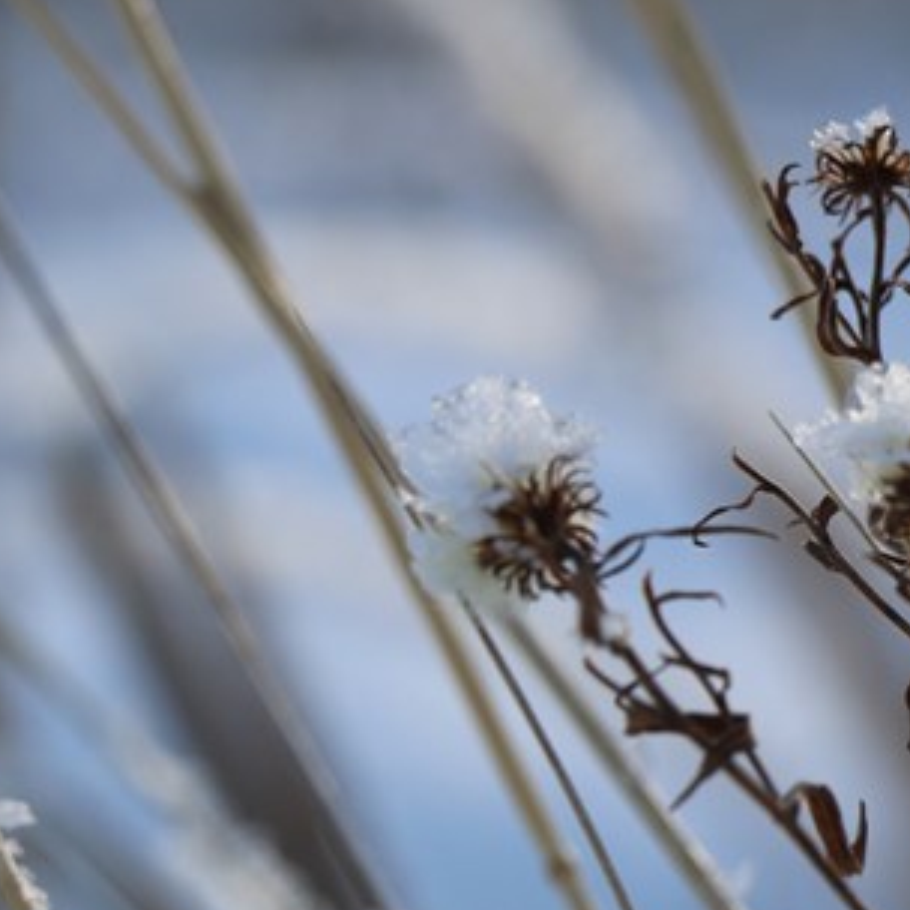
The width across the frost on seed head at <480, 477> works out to 0.5 inches.
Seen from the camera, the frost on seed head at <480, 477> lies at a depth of 6.9 inches.
